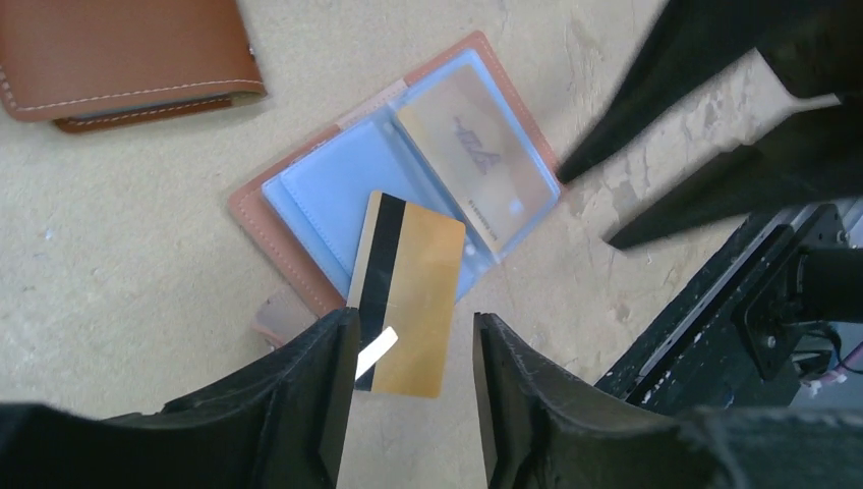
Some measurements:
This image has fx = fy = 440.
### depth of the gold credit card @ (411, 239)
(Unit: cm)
around 20.3 centimetres

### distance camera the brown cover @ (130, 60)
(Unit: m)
around 0.148 metres

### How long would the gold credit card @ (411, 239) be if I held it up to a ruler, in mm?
around 85 millimetres

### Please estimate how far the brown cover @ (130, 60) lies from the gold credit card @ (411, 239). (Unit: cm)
around 12.4 centimetres

